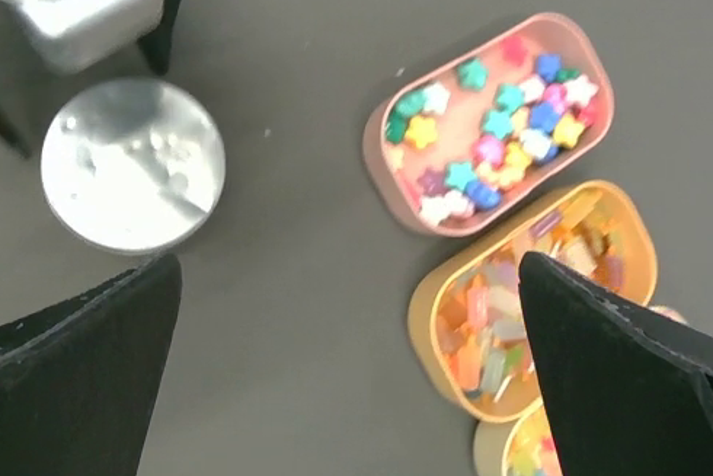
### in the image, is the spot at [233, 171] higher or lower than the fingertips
higher

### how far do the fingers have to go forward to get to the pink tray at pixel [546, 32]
280 mm

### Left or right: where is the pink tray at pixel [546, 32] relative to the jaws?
right

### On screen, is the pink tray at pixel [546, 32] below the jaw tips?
no

